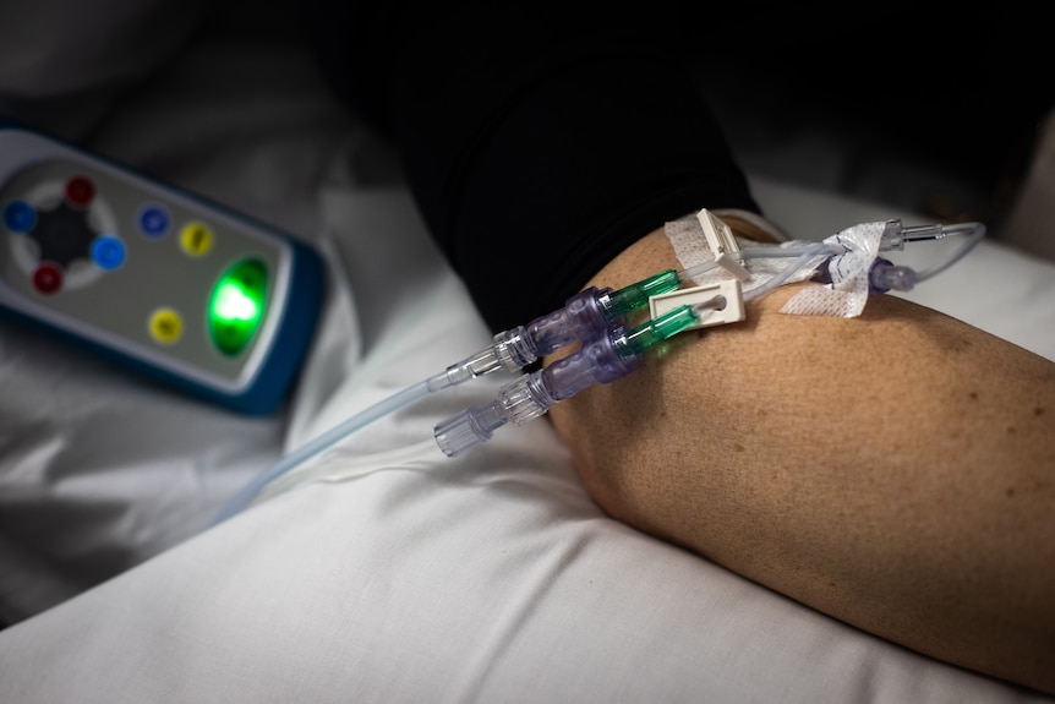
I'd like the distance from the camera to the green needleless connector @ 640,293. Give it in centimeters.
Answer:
Depth: 32.1 cm.
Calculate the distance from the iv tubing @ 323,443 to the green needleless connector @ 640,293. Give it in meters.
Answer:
I get 0.135 m.
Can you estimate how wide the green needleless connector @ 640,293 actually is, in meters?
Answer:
I'd put it at 0.006 m.
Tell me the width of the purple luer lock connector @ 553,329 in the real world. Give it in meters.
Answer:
Something like 0.010 m.
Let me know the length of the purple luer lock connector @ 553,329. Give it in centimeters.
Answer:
My estimate is 3.8 cm.
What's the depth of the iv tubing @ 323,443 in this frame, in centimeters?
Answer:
I'd estimate 39.5 cm.
